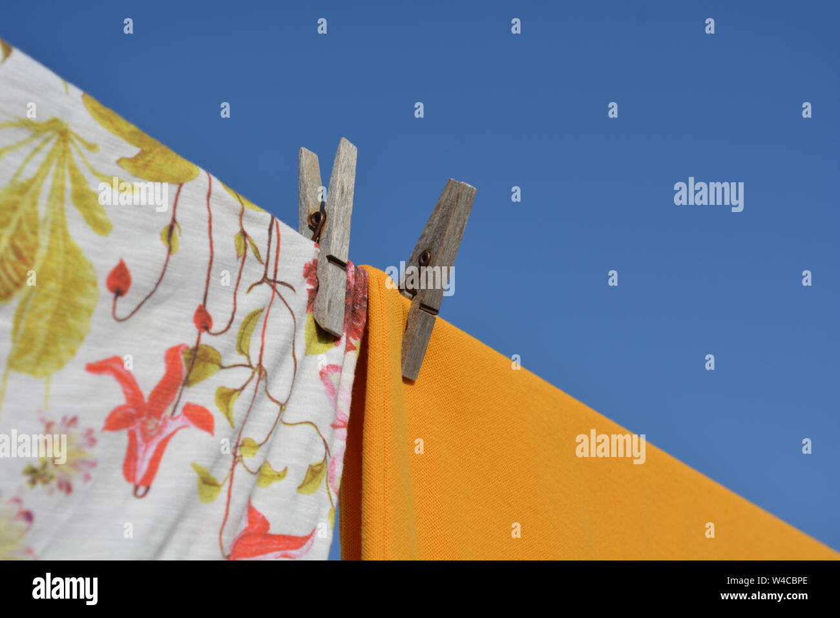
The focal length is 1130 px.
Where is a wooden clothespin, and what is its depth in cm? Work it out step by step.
Location: (431, 269)
Opposite edges: (403, 377), (457, 181)
Size in pixels = sqrt((457 - 403)^2 + (377 - 181)^2) = 203 px
Physical size ≈ 7.2 cm
Depth = focal length * physical size / size in pixels = 1130 * 7.2 / 203 = 40.1 cm
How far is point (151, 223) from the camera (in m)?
0.31
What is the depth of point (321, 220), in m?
0.37
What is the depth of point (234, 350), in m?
0.33
